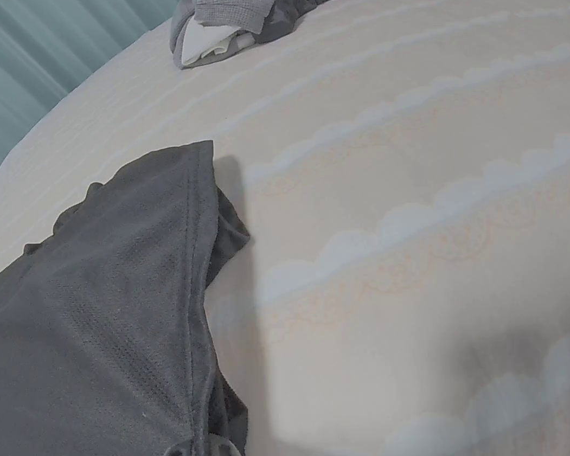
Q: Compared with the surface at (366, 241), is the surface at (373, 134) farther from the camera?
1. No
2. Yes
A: 2
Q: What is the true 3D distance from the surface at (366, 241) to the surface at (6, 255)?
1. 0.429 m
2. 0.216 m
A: 1
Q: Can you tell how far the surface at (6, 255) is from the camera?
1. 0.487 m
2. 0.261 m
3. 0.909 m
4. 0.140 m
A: 2
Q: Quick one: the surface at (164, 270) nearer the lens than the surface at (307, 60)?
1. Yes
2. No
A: 1
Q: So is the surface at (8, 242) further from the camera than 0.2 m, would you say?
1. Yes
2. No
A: 1
